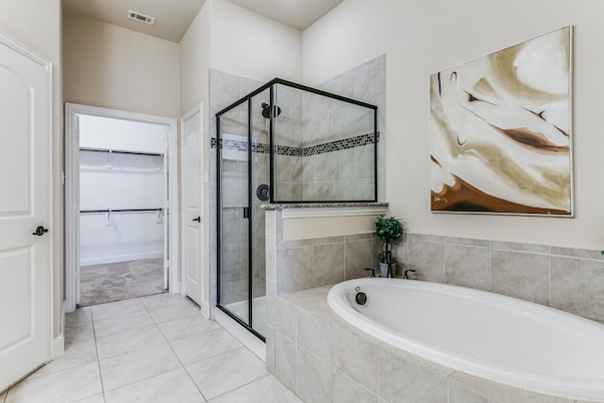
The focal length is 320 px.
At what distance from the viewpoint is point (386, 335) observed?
1.29 meters

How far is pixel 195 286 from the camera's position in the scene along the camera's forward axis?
131 inches

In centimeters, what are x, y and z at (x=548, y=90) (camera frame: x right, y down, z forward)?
(129, -58, 161)

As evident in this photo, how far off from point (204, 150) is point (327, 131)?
1.24m

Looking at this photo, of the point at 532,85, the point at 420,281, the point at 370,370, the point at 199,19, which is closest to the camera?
the point at 370,370

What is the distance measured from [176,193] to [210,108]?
3.93ft

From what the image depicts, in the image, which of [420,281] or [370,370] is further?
[420,281]

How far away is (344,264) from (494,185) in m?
1.08

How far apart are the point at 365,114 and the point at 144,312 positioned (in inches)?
109

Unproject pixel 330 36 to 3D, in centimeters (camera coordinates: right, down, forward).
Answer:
(28, -164, 310)

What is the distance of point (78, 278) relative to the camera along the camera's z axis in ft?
10.8

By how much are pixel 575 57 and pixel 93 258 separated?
600 centimetres

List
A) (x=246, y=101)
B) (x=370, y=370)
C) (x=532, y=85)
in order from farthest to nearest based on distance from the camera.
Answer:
(x=246, y=101)
(x=532, y=85)
(x=370, y=370)

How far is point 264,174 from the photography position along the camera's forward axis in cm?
239

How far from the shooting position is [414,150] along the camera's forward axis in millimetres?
2293

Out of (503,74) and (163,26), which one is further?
(163,26)

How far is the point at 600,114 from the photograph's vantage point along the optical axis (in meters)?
1.47

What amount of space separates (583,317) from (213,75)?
124 inches

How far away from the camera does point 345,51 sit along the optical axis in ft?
9.57

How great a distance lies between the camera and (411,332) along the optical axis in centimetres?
194

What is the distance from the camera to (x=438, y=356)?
1.11 metres

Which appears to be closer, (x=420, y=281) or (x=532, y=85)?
(x=532, y=85)

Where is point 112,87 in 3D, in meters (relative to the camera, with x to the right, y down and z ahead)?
(-1.98, -1.19, 3.34)
